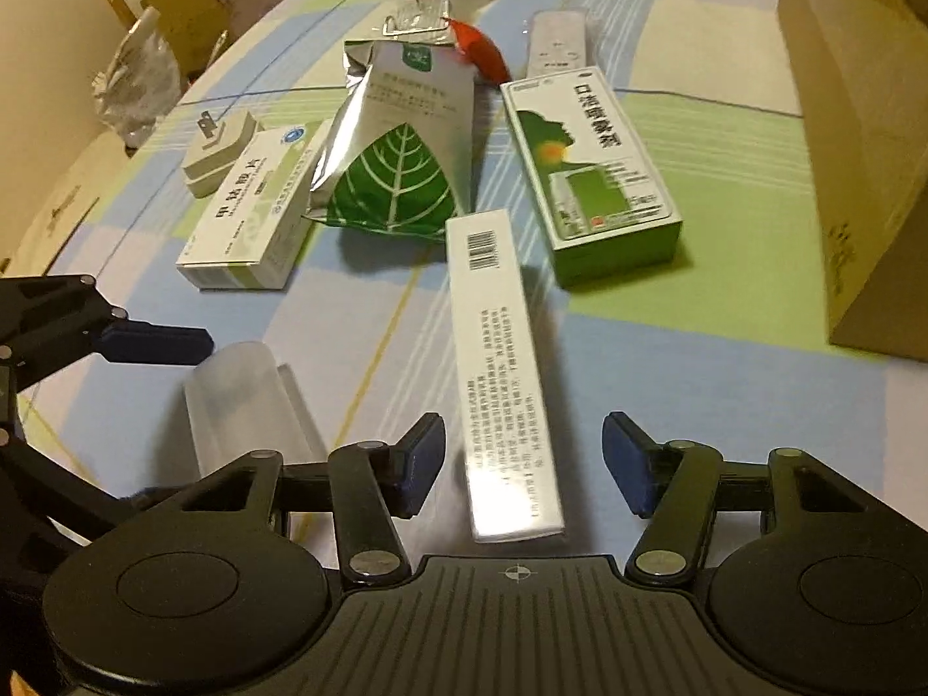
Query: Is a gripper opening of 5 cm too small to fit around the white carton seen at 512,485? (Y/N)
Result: N.
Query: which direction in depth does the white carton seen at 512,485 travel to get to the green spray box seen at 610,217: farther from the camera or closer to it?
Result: Farther.
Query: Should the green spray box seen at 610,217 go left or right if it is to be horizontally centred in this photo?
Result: Left.
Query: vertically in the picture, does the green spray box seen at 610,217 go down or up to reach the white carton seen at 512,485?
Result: Down.
